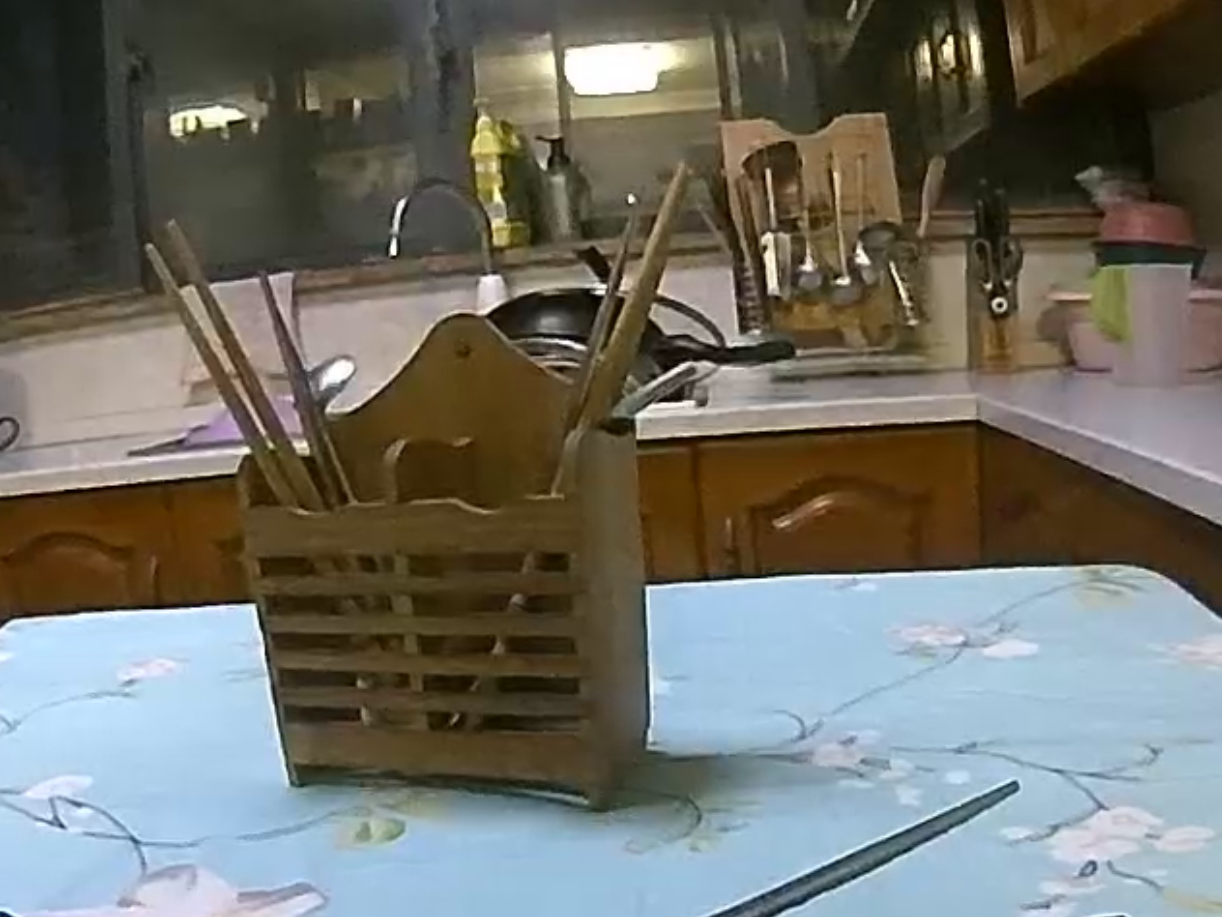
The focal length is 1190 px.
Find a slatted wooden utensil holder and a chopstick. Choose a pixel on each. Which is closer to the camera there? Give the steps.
Slatted wooden utensil holder: pixel (453, 631), depth ≈ 42.6 cm
Chopstick: pixel (903, 840), depth ≈ 35.6 cm
Comparison: 35.6 < 42.6
Answer: chopstick
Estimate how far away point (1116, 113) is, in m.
1.76
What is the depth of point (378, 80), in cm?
208.9
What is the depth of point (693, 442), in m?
1.37
